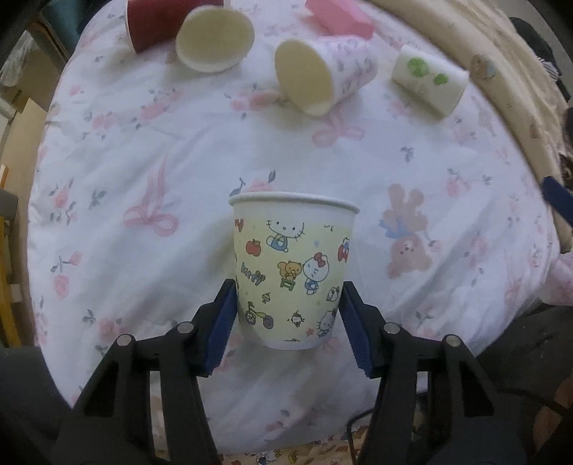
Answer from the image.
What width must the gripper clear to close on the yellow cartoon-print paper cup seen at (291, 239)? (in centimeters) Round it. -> About 5cm.
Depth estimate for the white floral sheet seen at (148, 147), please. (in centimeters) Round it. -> It's 15cm away.
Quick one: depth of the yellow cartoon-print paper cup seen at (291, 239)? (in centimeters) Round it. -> 9cm from the camera.
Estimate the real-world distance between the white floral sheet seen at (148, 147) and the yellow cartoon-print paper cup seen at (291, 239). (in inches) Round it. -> Just about 6in.
